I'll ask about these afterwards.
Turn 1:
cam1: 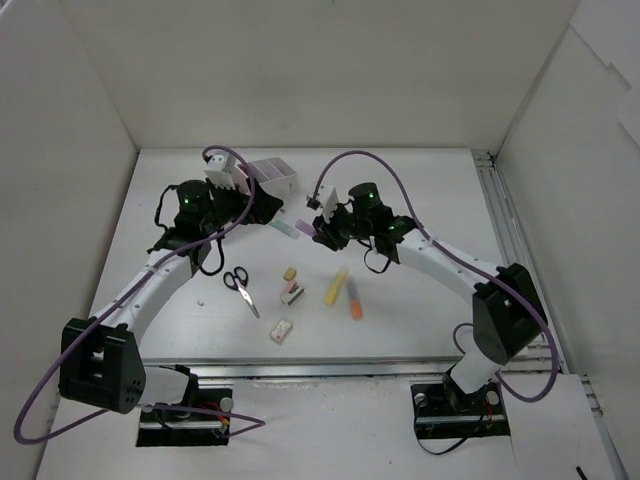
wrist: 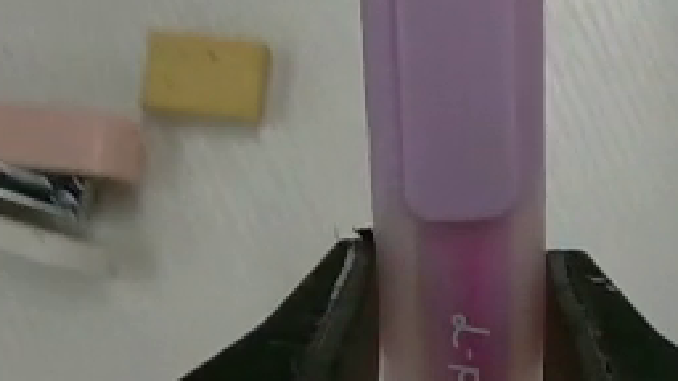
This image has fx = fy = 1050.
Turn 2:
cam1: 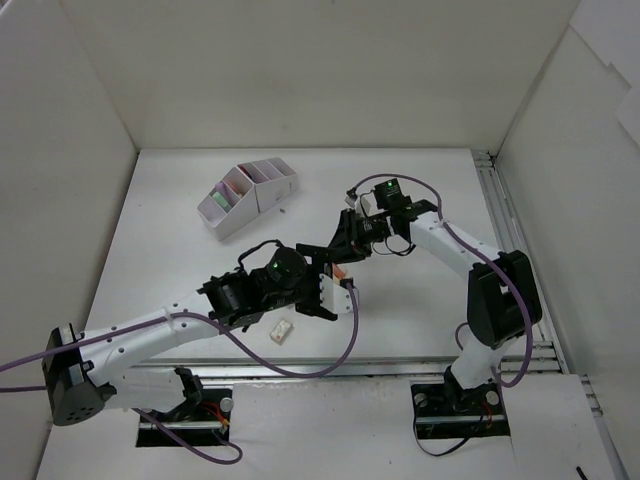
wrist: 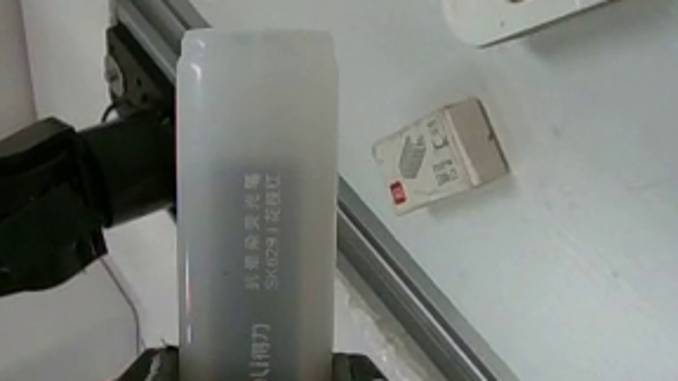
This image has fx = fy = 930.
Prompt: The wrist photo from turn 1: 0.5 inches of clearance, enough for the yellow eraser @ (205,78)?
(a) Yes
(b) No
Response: b

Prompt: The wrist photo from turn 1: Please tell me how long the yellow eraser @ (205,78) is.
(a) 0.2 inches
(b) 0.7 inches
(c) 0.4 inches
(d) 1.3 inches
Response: d

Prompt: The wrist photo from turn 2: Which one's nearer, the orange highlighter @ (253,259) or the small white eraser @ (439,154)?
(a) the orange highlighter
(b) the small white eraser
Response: a

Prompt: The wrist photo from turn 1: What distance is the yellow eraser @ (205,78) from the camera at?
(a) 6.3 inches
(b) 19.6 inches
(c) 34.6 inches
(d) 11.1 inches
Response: d

